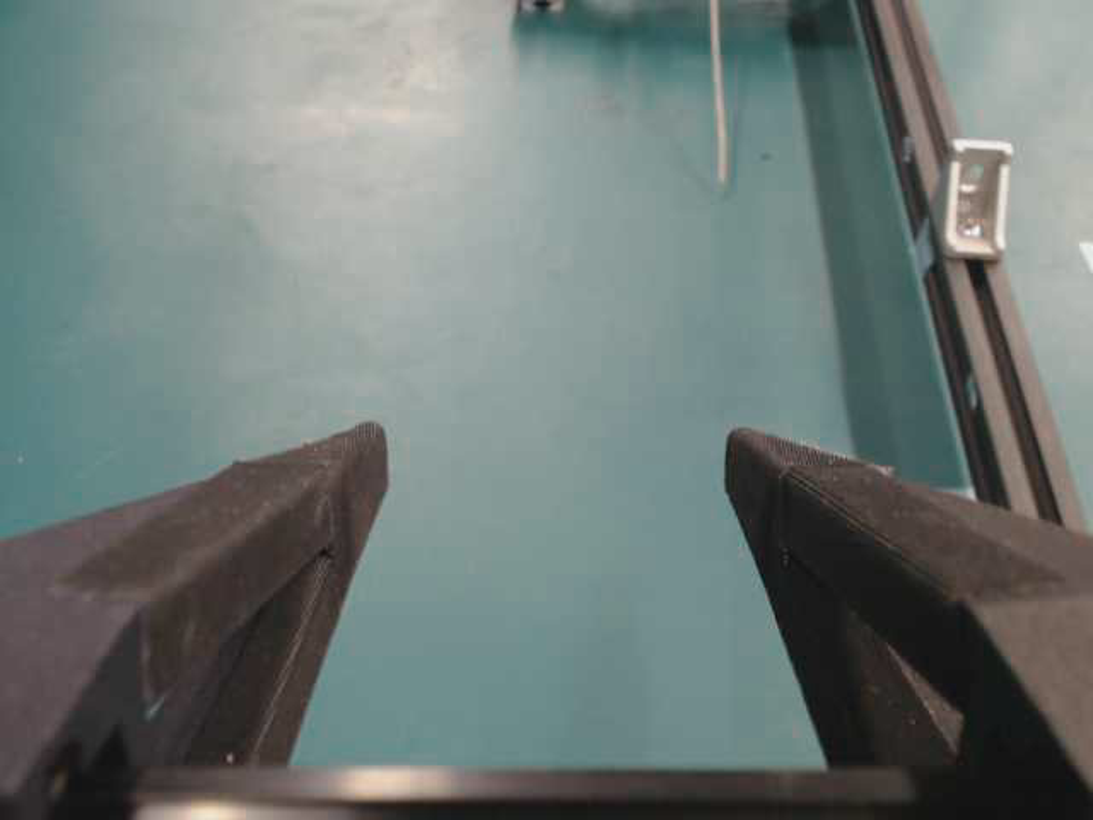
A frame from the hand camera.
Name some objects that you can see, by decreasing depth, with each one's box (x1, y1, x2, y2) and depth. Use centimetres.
1. silver metal bracket: [934, 140, 1013, 260], 37.1 cm
2. black metal rail: [856, 0, 1084, 530], 32.6 cm

